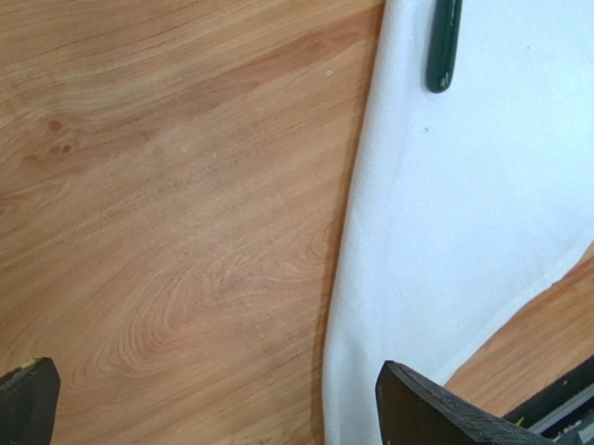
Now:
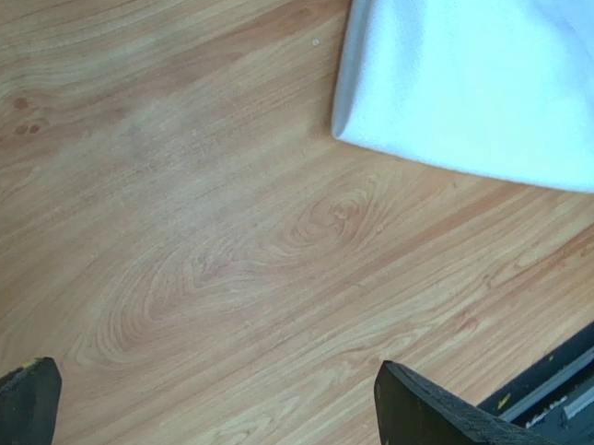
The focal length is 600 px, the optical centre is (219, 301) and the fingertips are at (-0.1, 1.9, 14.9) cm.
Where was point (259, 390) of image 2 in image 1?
[272, 402]
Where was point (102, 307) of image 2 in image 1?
[124, 316]
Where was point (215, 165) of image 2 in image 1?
[233, 185]
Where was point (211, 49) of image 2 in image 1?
[231, 78]
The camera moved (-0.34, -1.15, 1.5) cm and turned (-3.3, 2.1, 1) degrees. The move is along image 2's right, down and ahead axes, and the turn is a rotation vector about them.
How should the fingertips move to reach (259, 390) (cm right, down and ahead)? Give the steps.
Same point in image 1: (272, 402)
Lens distortion: small
Without the rotation = (272, 402) rotated by (3.3, -2.1, -1) degrees = (251, 366)
Disparity in y = 366 − 390 = -24 px
Pixels from centre = 366 − 301 = 65 px
Depth = (focal length × move down − pixels from centre × move ahead) / disparity = (600 × (-1.15) − 65 × 1.5) / (-24) = (-690 − 97.5) / (-24) = -787.5 / (-24) = 32.8 cm
Right of the camera = (x − centre x) × depth / focal length = (259 − 219) × 32.8 / 600 = 2.2 cm
Down from the camera = (y − centre y) × depth / focal length = (390 − 301) × 32.8 / 600 = 4.9 cm
From the fingertips = (right, down, depth) − fingertips = (2.2, 4.9, 32.8) − (-0.1, 1.9, 14.9) = (2.3, 3.0, 17.9) cm
Between the fingers? no
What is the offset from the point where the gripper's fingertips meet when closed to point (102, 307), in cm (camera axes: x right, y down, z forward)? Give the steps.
Same point in image 1: (124, 316)
Lens distortion: small
Without the rotation = (124, 316) rotated by (3.3, -2.1, -1) degrees = (101, 283)
Disparity in y = 283 − 307 = -24 px
Pixels from centre = 283 − 301 = -18 px
Depth = (focal length × move down − pixels from centre × move ahead) / disparity = (600 × (-1.15) − (-18) × 1.5) / (-24) = (-690 − (-27)) / (-24) = -663 / (-24) = 27.6 cm
Right of the camera = (x − centre x) × depth / focal length = (102 − 219) × 27.6 / 600 = -5.4 cm
Down from the camera = (y − centre y) × depth / focal length = (307 − 301) × 27.6 / 600 = 0.3 cm
From the fingertips = (right, down, depth) − fingertips = (-5.4, 0.3, 27.6) − (-0.1, 1.9, 14.9) = (-5.3, -1.6, 12.7) cm
Between the fingers? no
